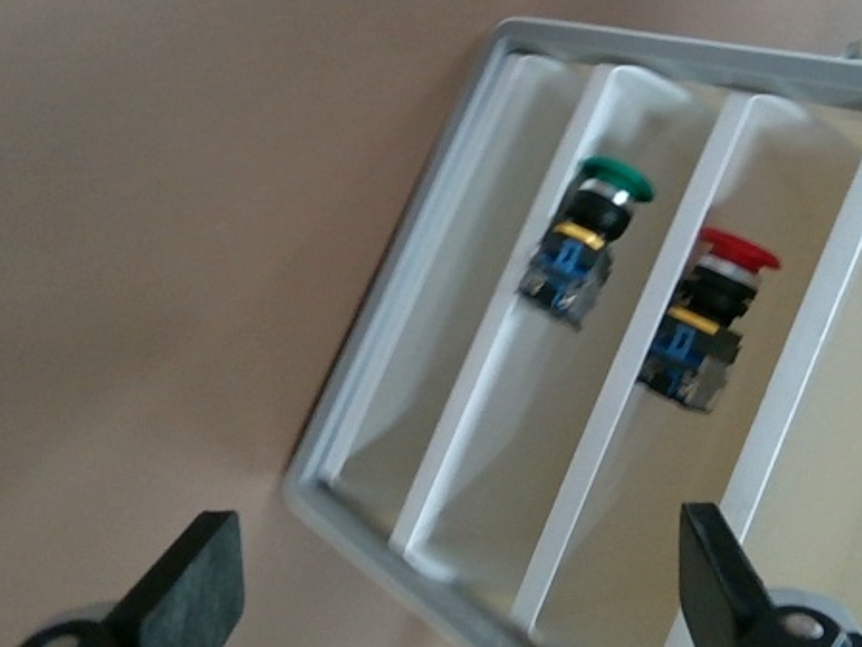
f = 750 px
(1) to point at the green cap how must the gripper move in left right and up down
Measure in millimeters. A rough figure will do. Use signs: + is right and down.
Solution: [58, -79]
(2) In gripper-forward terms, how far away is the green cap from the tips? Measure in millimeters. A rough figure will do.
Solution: 191
